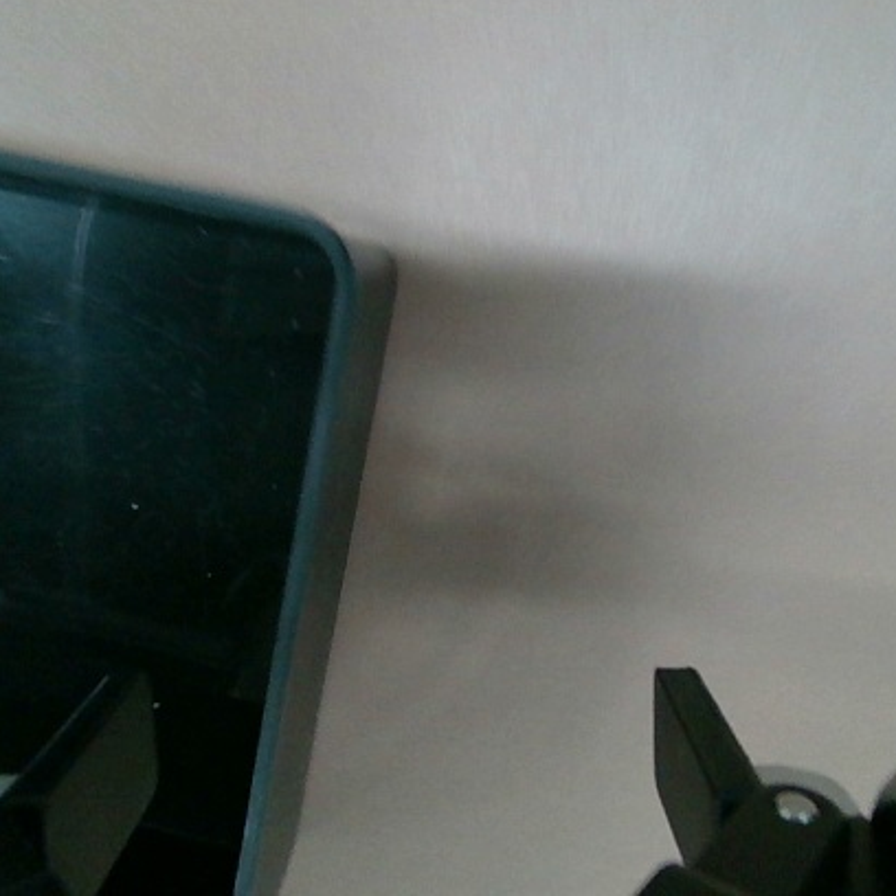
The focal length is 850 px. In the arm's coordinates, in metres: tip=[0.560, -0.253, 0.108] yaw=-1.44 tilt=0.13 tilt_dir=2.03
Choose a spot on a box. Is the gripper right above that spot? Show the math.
Box: pixel (312, 501)
Going straight down, the gripper lands at: (466, 500)
Offset right in the image ≈ -0.036 m
Offset up in the image ≈ 0.015 m
Image right, in the arm's axes = (cos(yaw), sin(yaw)) = (cos(-1.44), sin(-1.44)) = (0.130, -0.991)
Image up, in the arm's axes = (-sin(yaw), cos(yaw)) = (0.991, 0.130)
Move = offset right × image right + offset up × image up = -0.036 × (0.130, -0.991) + 0.015 × (0.991, 0.130) = (0.010, 0.038) m
New position = tip + move = (0.560, -0.253) + (0.010, 0.038) = (0.570, -0.215) m
Distance to move = √(0.010² + 0.038²) = 0.039 m
Lined up (within 0.02 m)? 0.039 ≥ 0.02, so no
